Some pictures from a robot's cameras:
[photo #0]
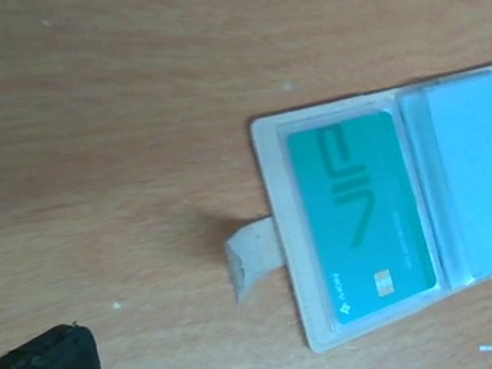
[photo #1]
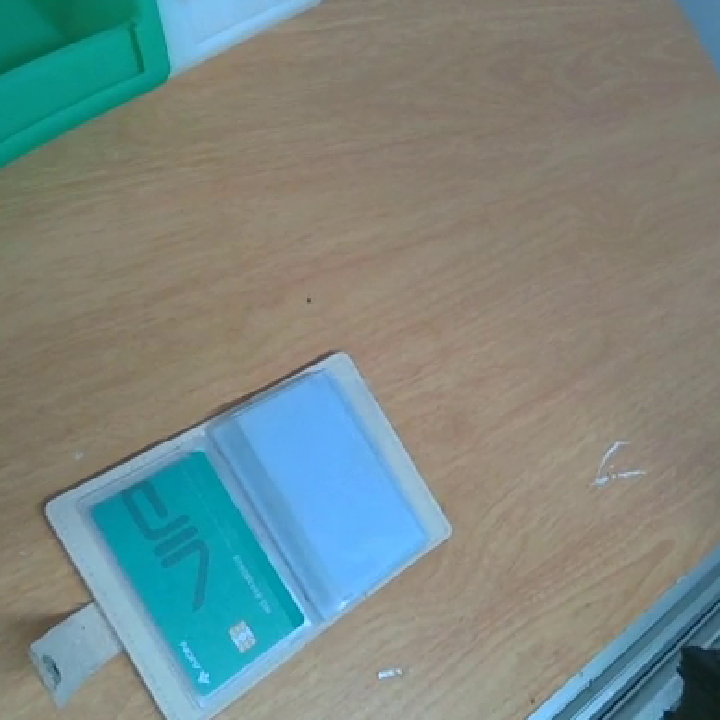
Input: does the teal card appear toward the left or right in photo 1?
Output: left
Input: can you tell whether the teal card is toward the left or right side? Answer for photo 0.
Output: right
